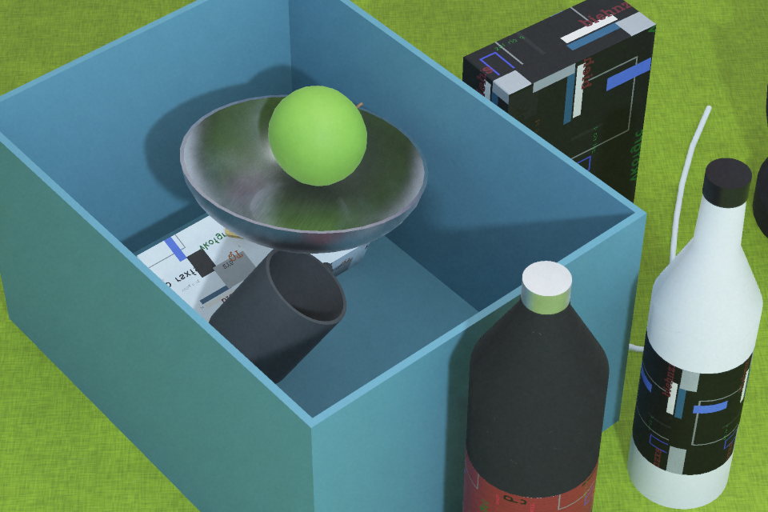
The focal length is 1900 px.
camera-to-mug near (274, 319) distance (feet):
4.5
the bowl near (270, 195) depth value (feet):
4.8
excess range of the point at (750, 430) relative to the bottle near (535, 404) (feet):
1.0
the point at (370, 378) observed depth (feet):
4.9
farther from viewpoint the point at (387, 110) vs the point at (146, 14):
point at (146, 14)
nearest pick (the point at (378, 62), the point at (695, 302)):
point at (695, 302)
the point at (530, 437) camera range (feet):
3.9
